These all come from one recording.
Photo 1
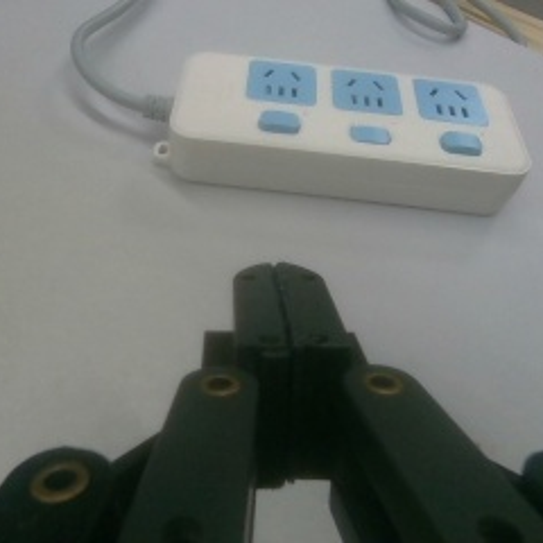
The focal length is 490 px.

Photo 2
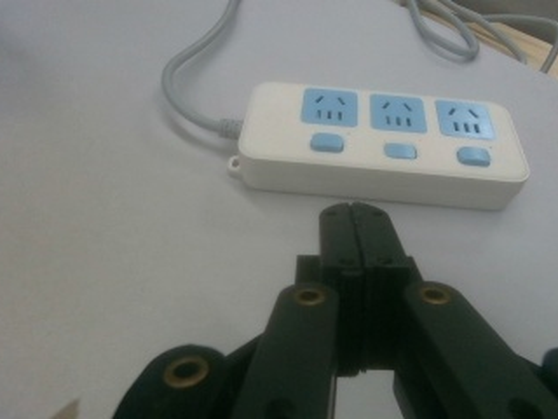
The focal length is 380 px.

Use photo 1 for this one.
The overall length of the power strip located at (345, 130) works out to 0.164 m.
